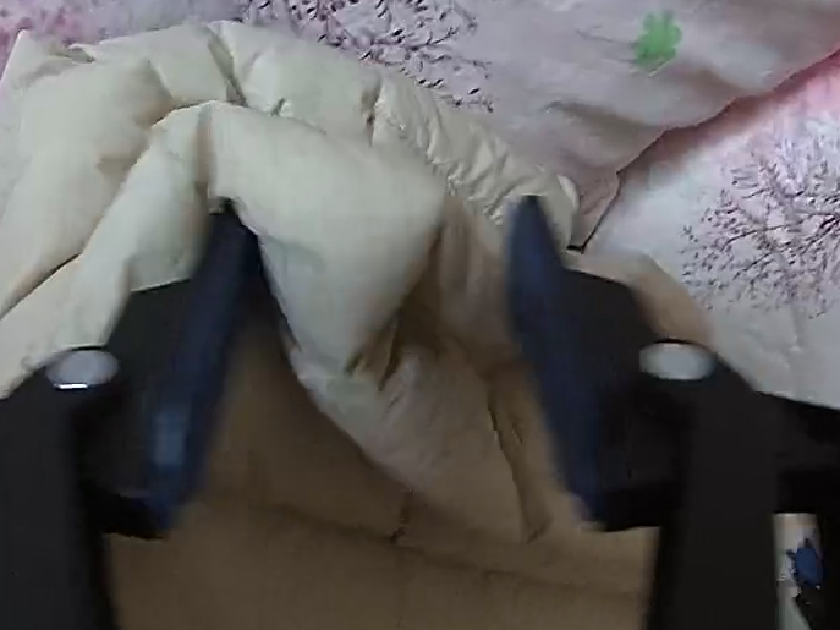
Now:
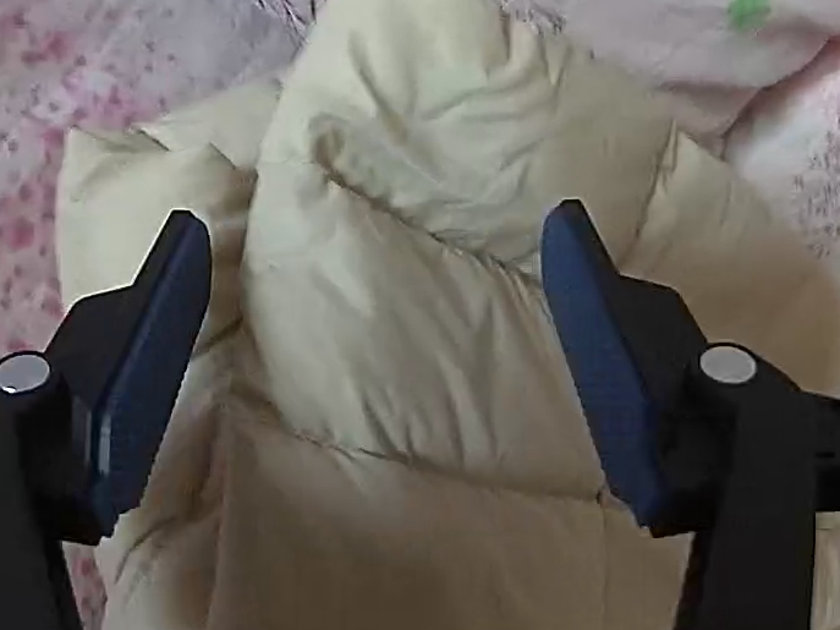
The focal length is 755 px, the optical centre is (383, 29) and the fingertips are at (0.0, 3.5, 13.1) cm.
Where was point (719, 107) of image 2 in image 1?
[616, 141]
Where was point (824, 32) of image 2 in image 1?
[729, 89]
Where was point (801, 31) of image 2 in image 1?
[705, 82]
